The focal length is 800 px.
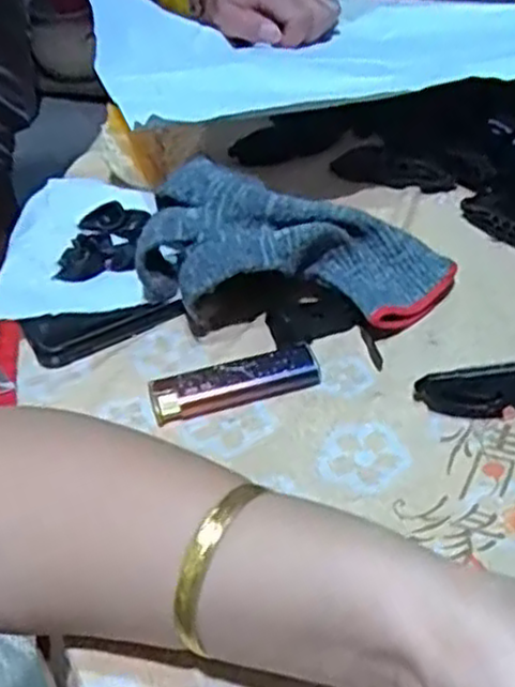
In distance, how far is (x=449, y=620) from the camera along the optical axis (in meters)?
0.20

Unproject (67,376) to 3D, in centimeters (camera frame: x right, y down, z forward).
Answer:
(-9.3, 1.6, 40.5)

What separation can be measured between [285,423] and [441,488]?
0.252ft

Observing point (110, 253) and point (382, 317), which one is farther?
point (110, 253)

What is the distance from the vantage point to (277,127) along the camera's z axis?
532 mm

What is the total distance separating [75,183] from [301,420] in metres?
0.24

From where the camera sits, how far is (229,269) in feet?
1.28

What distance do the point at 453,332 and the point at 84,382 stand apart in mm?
188

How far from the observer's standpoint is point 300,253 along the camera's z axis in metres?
0.40

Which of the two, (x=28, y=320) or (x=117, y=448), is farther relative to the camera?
(x=28, y=320)

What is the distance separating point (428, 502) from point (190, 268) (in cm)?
16.1

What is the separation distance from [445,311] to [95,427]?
21.1cm

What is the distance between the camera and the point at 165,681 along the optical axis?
11.27 inches

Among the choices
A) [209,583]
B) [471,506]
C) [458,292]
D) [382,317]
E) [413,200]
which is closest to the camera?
[209,583]

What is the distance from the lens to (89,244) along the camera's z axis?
1.508 ft

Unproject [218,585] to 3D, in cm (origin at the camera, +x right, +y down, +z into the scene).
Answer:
(-1.1, 7.3, 24.3)

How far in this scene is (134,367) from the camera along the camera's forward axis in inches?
16.08

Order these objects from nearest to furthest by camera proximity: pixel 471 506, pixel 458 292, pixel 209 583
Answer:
pixel 209 583, pixel 471 506, pixel 458 292

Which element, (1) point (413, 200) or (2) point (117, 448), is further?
(1) point (413, 200)

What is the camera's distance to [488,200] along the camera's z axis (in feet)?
1.57

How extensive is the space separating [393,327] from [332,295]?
0.04 metres

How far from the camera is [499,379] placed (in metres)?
0.36

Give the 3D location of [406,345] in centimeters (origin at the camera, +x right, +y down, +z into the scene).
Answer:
(7.6, 0.1, 40.5)
